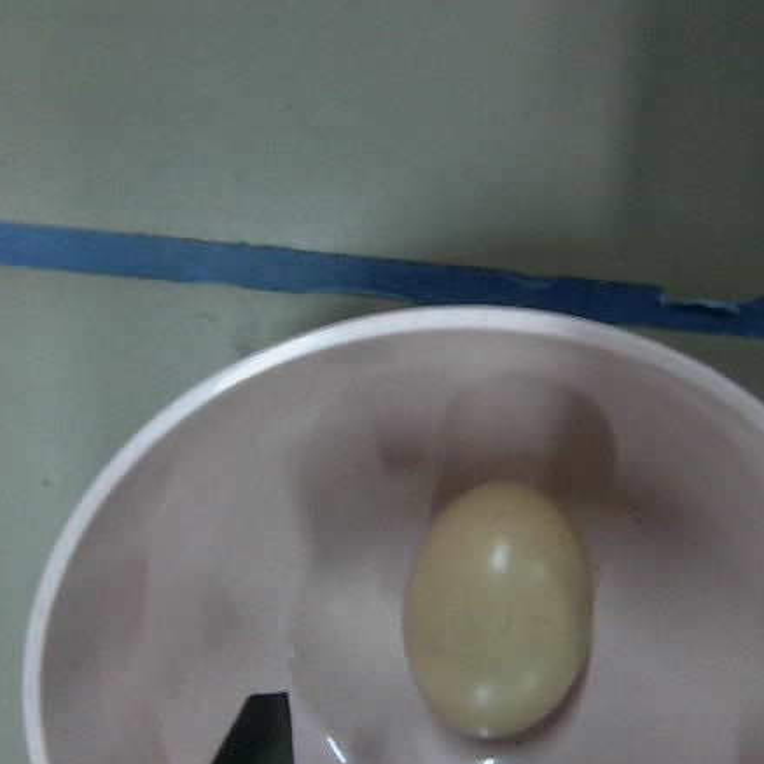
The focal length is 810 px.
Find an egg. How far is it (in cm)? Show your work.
Pixel: (497, 611)
Opposite edges: (497, 481), (497, 736)
Size in pixels = 736 - 481 = 255 px
Physical size ≈ 5.6 cm
Distance = focal length · physical size / size in pixels = 810 · 5.6 / 255 = 17.8 cm
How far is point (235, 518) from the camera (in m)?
0.178
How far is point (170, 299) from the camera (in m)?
0.189
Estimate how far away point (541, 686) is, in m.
0.172
